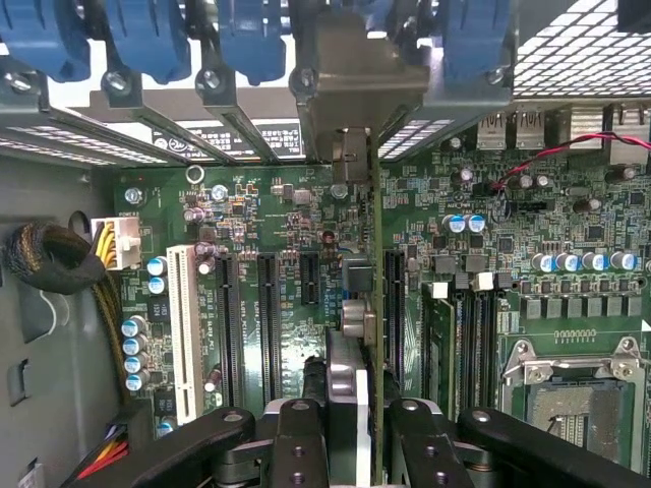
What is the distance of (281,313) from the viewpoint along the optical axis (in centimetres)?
20.1

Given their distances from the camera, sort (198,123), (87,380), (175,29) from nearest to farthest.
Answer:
(175,29) < (198,123) < (87,380)

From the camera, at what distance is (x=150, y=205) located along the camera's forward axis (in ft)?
0.635

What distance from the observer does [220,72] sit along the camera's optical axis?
0.084 metres

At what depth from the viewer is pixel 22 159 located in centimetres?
14.3

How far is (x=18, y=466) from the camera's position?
141 millimetres

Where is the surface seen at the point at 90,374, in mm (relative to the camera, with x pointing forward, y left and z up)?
(182, 108, -58)

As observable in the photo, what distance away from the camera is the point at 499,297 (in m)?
0.191

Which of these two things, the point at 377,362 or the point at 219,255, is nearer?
the point at 377,362

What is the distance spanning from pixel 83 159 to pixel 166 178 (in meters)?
0.042

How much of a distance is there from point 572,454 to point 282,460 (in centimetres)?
6.0

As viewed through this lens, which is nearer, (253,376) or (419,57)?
(419,57)

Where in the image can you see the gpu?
(372,305)

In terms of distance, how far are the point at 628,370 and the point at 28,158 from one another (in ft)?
0.928

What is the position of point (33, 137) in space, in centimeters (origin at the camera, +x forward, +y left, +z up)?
(11.1, 8.2, 3.1)

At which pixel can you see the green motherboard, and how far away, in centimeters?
(286, 305), 20.0 centimeters

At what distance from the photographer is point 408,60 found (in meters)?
0.083

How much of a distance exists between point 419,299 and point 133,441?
0.151 metres

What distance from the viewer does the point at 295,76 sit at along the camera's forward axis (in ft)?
0.279
